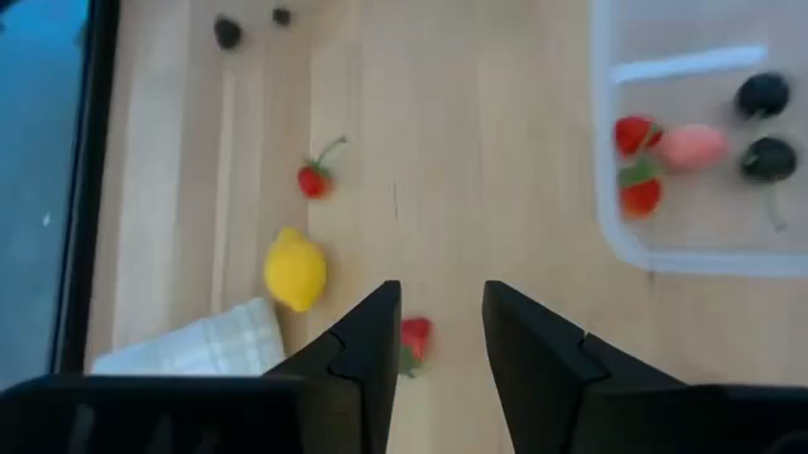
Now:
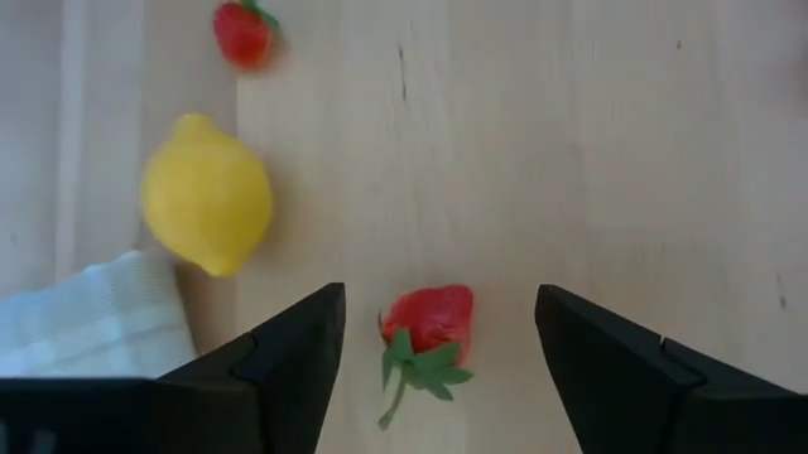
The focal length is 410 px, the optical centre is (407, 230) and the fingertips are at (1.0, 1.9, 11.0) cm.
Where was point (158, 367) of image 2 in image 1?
[270, 358]
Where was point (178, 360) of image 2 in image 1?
[279, 355]
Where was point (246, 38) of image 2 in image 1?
[315, 185]
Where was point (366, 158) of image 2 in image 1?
[375, 244]
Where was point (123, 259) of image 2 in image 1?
[253, 301]
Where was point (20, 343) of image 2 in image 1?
[205, 343]
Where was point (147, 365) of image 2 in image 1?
[265, 357]
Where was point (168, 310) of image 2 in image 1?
[273, 329]
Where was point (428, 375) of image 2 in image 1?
[405, 365]
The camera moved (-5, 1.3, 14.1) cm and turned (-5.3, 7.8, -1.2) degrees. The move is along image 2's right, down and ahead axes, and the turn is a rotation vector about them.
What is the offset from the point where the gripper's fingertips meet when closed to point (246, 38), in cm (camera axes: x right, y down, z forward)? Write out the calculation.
Match in image 1: (315, 185)
Lens distortion: small
Corrected for the turn = (315, 185) rotated by (5.3, -7.8, 1.2) degrees = (254, 141)
Disparity in y = 141 - 38 = 103 px
Pixels from centre = 141 - 230 = -89 px
Depth = (focal length * move down - pixels from centre * move ahead) / disparity = (410 * 1.3 - (-89) * 14.1) / 103 = (533 - (-1254.9)) / 103 = 1787.9 / 103 = 17.4 cm
Right of the camera = (x - centre x) * depth / focal length = (246 - 407) * 17.4 / 410 = -6.8 cm
Down from the camera = (y - centre y) * depth / focal length = (38 - 230) * 17.4 / 410 = -8.1 cm
Offset = (right, down, depth) - fingertips = (-6.8, -8.1, 17.4) - (1.0, 1.9, 11.0) = (-7.8, -10.0, 6.4) cm
Between the fingers? no
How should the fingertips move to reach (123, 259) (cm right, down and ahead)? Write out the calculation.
Match in image 1: (253, 301)
Lens distortion: small
Corrected for the turn = (253, 301) rotated by (5.3, -7.8, 1.2) degrees = (187, 262)
Disparity in x = 187 - 123 = 64 px
Pixels from centre = 187 - 407 = -220 px
Depth = (focal length * move right - pixels from centre * move ahead) / disparity = (410 * (-5) - (-220) * 14.1) / 64 = (-2050 - (-3102)) / 64 = 1052 / 64 = 16.4 cm
Right of the camera = (x - centre x) * depth / focal length = (123 - 407) * 16.4 / 410 = -11.4 cm
Down from the camera = (y - centre y) * depth / focal length = (259 - 230) * 16.4 / 410 = 1.2 cm
Offset = (right, down, depth) - fingertips = (-11.4, 1.2, 16.4) - (1.0, 1.9, 11.0) = (-12.4, -0.7, 5.4) cm
Between the fingers? no
